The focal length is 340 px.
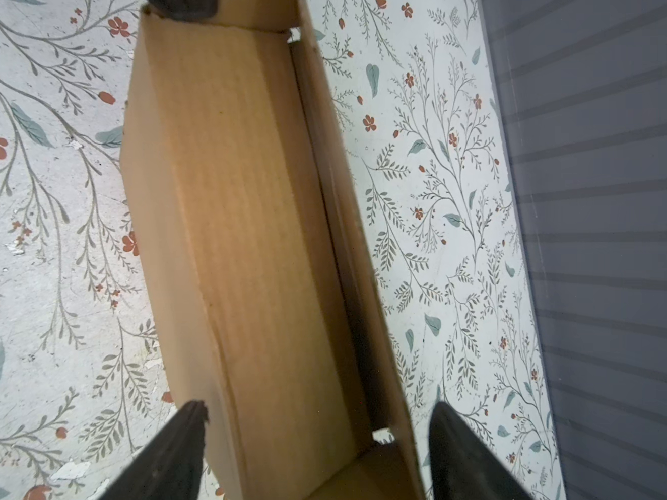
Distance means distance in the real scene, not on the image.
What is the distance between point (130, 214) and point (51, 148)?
57 mm

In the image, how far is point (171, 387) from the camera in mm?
216

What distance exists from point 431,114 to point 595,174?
9.25 inches

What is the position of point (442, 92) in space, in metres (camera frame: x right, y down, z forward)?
(0.130, -0.177, 0.403)

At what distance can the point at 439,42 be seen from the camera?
40.0cm

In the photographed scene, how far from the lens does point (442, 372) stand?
0.402 m

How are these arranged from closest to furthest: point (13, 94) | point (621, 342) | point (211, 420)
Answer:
point (211, 420)
point (13, 94)
point (621, 342)

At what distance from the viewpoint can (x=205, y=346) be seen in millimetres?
105

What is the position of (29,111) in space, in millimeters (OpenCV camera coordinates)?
(-180, -77, 188)

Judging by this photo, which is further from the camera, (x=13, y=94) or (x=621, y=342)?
(x=621, y=342)

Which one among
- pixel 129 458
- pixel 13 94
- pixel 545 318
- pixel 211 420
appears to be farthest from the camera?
pixel 545 318

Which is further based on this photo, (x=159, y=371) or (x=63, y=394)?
(x=159, y=371)

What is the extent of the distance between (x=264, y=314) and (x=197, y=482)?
0.043 metres

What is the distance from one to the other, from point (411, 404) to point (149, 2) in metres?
0.383

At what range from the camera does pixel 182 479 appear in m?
0.078

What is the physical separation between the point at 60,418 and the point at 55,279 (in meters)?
0.077

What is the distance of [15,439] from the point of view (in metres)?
0.190

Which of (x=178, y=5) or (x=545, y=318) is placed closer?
(x=178, y=5)

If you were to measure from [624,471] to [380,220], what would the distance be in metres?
0.524

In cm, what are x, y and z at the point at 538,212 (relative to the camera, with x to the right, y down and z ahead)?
(30.0, -5.4, 51.3)

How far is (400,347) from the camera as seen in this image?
0.364 meters

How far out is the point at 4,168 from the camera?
18.2 centimetres

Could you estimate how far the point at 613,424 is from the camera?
521 mm
